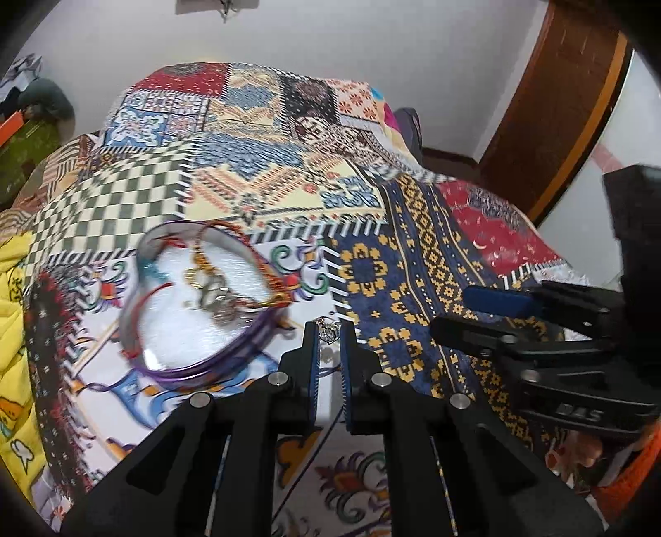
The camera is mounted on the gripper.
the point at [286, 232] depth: 18.6 cm
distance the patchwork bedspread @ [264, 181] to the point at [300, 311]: 11.1 cm
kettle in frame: false
